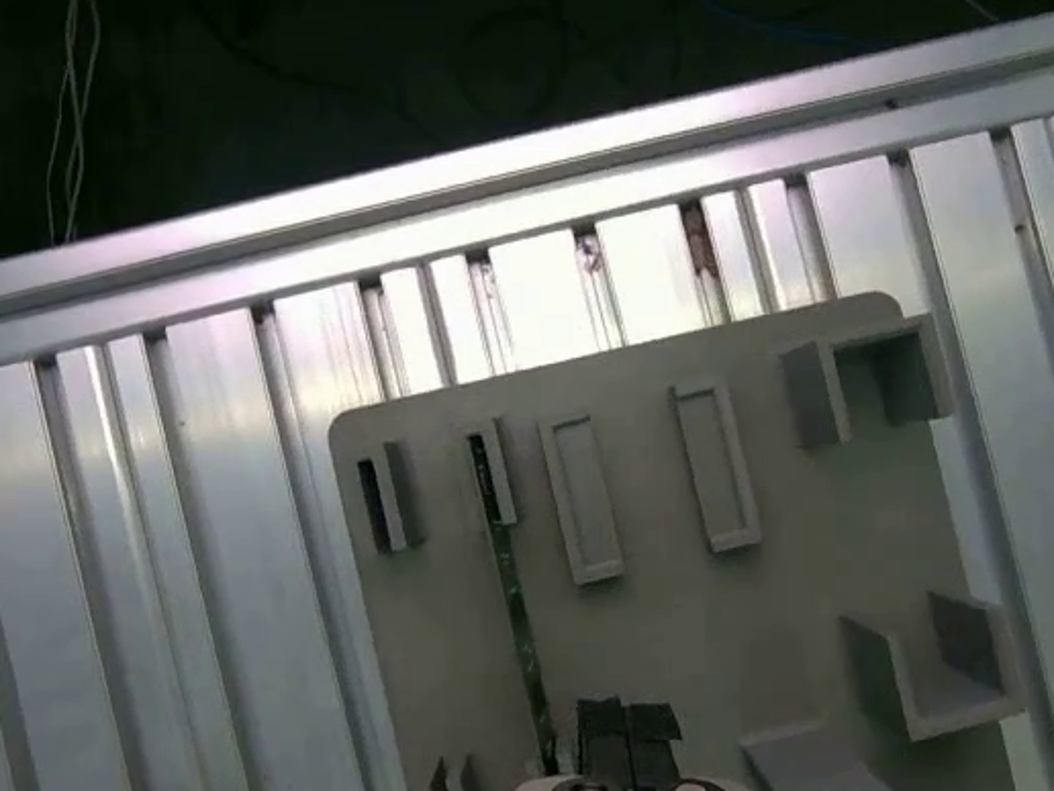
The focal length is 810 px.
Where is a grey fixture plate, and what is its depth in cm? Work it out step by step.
Pixel: (703, 601)
Edge pixels: (391, 696), (960, 566)
Apparent size = sqrt((960 - 391)^2 + (696 - 566)^2) = 584 px
Physical size ≈ 20.4 cm
Depth = focal length * physical size / apparent size = 810 * 20.4 / 584 = 28.3 cm
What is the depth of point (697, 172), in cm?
29.4
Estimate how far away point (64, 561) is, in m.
0.284
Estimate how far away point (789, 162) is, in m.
0.295
